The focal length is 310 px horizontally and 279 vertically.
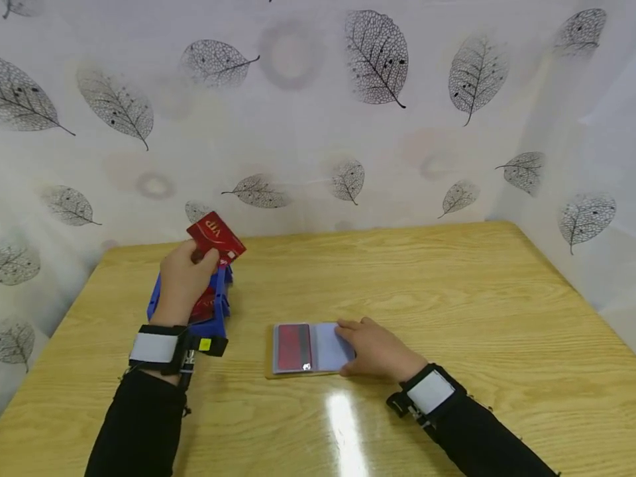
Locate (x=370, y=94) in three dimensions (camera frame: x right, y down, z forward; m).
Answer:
(0.087, -0.267, 0.525)

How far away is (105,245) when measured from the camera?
710 millimetres

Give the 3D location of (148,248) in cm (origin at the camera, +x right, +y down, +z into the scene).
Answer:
(-39.6, 2.7, 71.8)

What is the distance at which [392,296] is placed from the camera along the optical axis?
61.3 cm

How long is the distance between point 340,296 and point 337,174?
0.27 metres

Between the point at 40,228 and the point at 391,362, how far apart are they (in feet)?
2.28

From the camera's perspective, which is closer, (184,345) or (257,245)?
(184,345)

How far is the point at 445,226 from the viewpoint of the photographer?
77.5cm

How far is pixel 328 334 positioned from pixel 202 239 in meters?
0.28

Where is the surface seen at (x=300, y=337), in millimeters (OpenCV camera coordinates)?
(-31, 189, 541)

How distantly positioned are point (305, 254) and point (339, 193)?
6.66 inches

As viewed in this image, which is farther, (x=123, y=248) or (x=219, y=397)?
(x=123, y=248)

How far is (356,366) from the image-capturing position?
0.47 meters

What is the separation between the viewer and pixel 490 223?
2.561 feet

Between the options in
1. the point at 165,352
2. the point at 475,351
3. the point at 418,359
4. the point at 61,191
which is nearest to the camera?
the point at 165,352

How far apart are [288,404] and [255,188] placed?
441mm

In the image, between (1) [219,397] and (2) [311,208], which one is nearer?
(1) [219,397]

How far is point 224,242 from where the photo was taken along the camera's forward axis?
466mm

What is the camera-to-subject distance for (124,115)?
508mm

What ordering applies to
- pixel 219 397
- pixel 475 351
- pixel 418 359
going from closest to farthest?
pixel 418 359
pixel 219 397
pixel 475 351

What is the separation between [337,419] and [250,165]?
498 millimetres

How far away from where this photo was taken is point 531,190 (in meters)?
0.70

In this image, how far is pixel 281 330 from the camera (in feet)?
1.80
